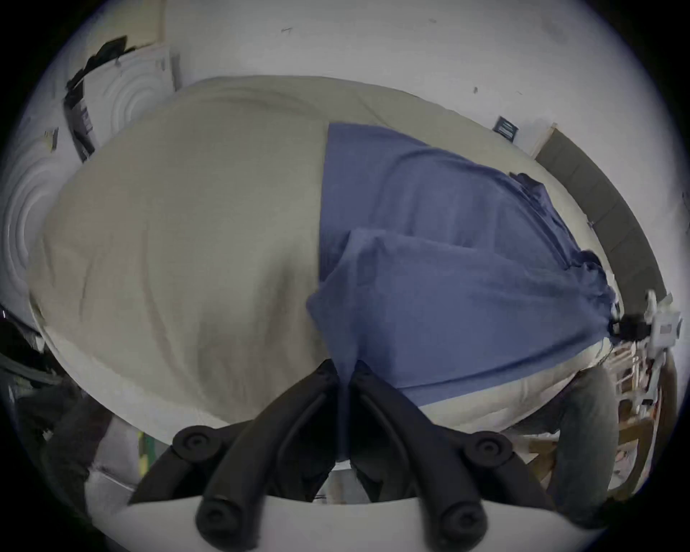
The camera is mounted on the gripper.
Input: I want to know how far the spot at [297, 107] is from the camera. Measure in centimetres. No need to be exact. Leave out the unit.
Output: 28
Input: Camera distance of the spot at [278, 104] (centimetres)? No need to be exact. Leave out the unit.
Output: 28
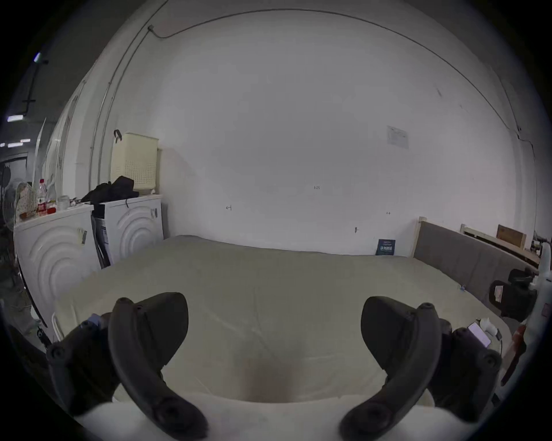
Input: I want to know how far the spot at [328, 335] is from the camera. Measure in centimetres. No need to be exact. Leave out the unit.
Output: 41
Input: Camera distance of the spot at [297, 356] (centimetres)? No need to be exact. Leave out the unit.
Output: 34
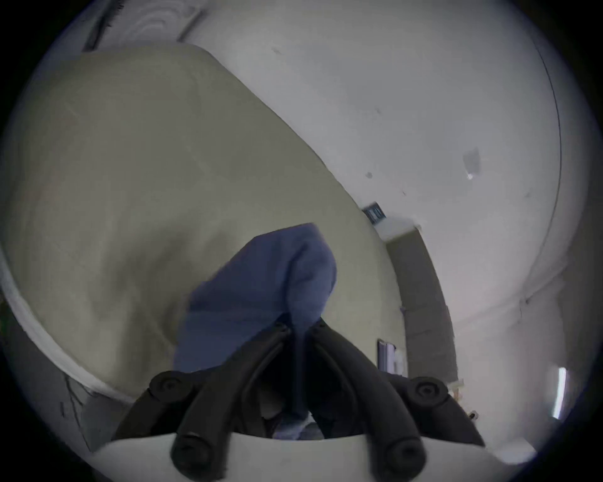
Input: I want to know how far the spot at [238, 196] is from the camera. Measure in centimetres. No need to be exact. Leave out the unit.
Output: 36
Input: Camera distance of the spot at [398, 284] (centimetres)? No need to be exact. Leave out the unit.
Output: 105
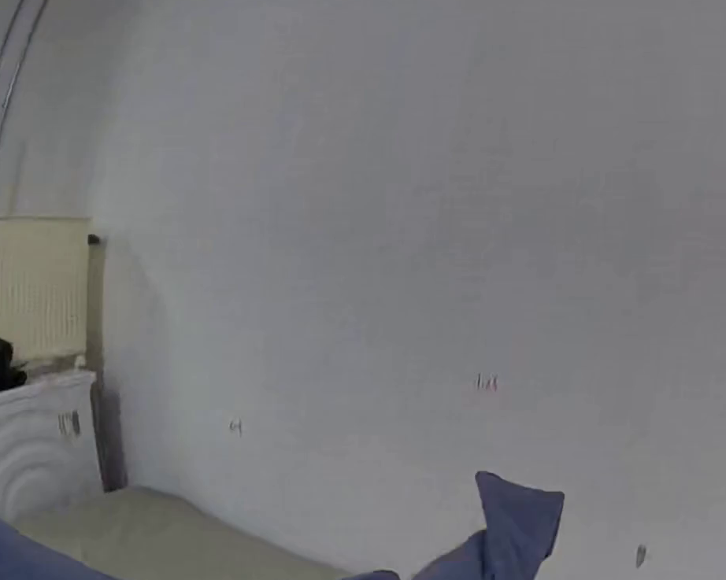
Input: I want to know how far the spot at [706, 281] is from the camera. Measure in centimetres. No need to be exact. Leave out the unit.
Output: 59
Input: Camera distance of the spot at [248, 352] (centimetres)? No need to be exact. Leave out the unit.
Output: 107
